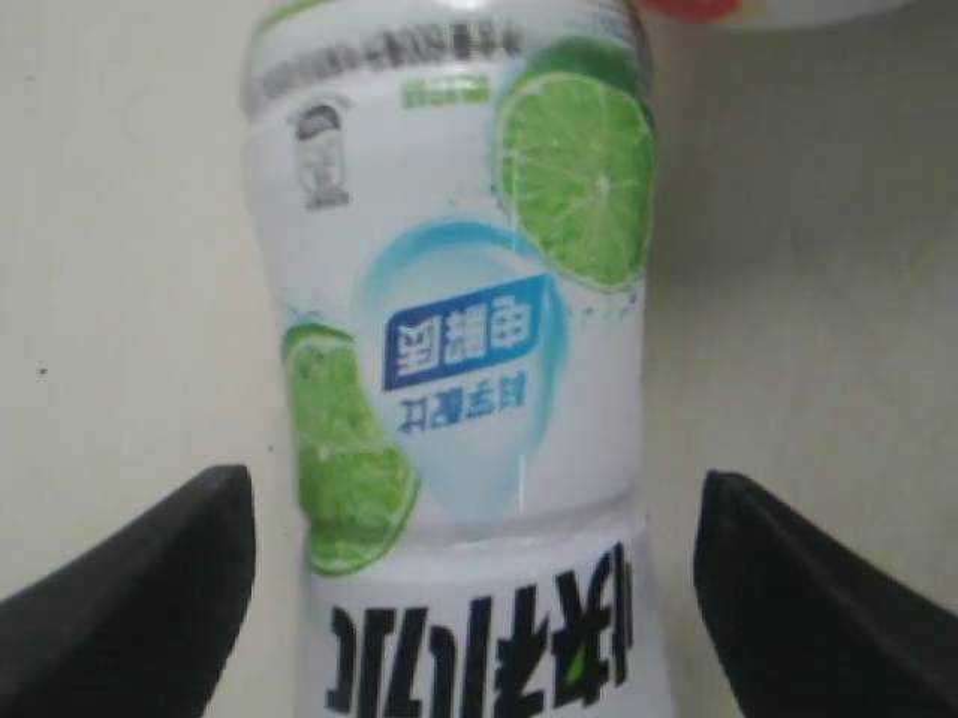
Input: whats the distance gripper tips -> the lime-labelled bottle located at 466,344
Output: About 0.036m.
